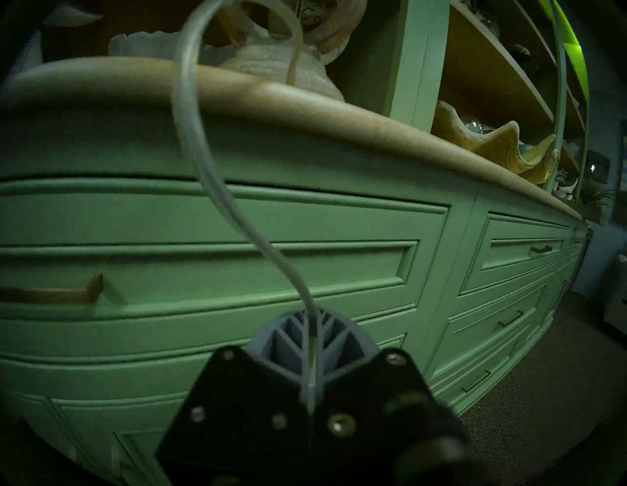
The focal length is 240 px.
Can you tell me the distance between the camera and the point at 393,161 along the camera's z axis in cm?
19.8

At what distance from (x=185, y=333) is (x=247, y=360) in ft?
0.401

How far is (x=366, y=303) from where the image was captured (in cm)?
25.3

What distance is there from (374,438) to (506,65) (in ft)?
2.779

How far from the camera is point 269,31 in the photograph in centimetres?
16.3

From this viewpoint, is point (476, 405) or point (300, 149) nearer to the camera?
point (300, 149)

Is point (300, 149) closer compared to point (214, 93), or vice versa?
point (214, 93)

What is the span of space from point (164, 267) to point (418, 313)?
0.306 metres

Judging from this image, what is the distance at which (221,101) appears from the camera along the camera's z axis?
10.9 centimetres

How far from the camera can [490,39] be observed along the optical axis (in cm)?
41.1

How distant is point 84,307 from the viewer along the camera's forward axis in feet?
0.428

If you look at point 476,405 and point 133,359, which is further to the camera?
point 476,405

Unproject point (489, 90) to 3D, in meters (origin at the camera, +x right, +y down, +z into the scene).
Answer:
(0.610, -0.531, 0.687)

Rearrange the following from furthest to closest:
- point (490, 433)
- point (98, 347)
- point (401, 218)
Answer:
1. point (490, 433)
2. point (401, 218)
3. point (98, 347)

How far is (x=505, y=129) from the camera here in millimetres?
462

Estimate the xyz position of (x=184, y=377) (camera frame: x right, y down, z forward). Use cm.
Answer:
(-10.8, 11.2, 18.2)

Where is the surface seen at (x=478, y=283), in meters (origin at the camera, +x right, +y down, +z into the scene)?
(0.281, 0.066, 0.377)

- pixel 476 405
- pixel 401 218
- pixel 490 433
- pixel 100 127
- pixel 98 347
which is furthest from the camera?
pixel 476 405

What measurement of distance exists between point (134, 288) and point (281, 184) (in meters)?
0.123

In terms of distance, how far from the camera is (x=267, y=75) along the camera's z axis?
15.0cm

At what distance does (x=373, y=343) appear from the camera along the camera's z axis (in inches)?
3.52

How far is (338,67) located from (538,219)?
53.0 centimetres

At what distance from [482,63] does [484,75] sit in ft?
0.270
